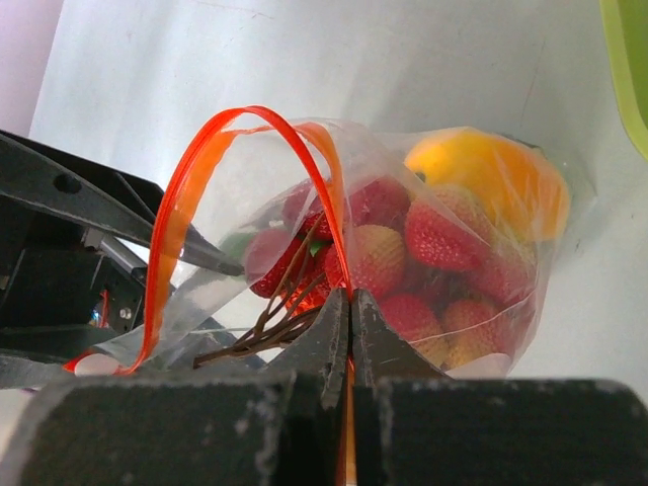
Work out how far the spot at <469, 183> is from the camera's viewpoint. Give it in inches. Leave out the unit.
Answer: 7.9
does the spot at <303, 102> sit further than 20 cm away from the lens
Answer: yes
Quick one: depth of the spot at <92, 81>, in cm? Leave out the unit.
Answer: 60.5
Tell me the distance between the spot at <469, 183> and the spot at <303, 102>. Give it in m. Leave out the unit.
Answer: 0.258
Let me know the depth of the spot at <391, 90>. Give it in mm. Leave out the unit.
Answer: 369
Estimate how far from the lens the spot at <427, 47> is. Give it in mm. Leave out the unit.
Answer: 352
